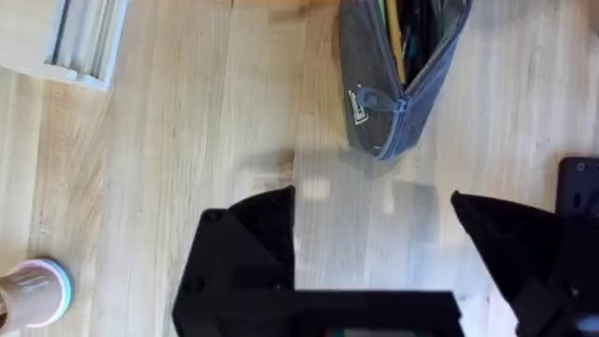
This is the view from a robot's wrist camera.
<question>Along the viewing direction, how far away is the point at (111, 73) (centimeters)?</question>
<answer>42.1</answer>
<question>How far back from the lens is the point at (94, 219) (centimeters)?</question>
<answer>42.2</answer>
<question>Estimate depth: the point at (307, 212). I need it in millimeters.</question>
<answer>396</answer>
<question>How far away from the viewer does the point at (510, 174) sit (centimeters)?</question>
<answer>37.5</answer>
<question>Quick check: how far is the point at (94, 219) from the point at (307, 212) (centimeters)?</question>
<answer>26.4</answer>
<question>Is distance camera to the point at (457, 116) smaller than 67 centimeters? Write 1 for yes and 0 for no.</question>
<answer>1</answer>
